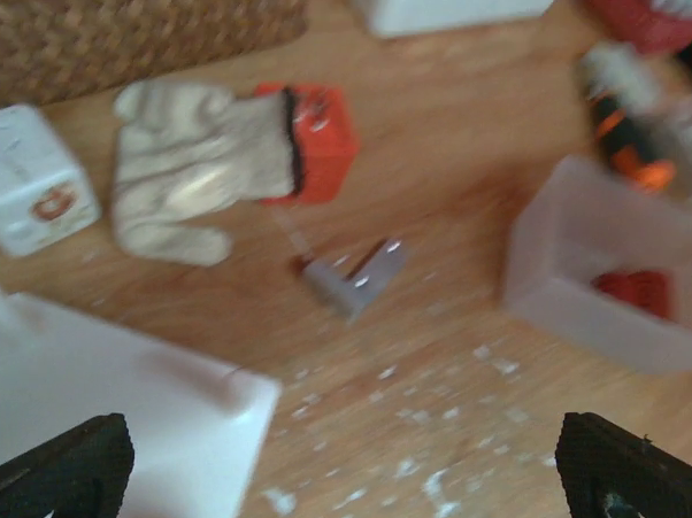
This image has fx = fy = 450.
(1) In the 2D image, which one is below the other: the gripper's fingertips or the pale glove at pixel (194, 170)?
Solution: The gripper's fingertips
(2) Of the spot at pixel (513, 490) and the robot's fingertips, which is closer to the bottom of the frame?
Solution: The spot at pixel (513, 490)
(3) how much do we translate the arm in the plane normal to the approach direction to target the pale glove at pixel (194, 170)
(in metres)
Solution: Left by 0.090 m / up by 0.014 m
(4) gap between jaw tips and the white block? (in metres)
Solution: Approximately 0.193 m
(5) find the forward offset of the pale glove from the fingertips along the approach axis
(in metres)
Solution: Approximately 0.197 m
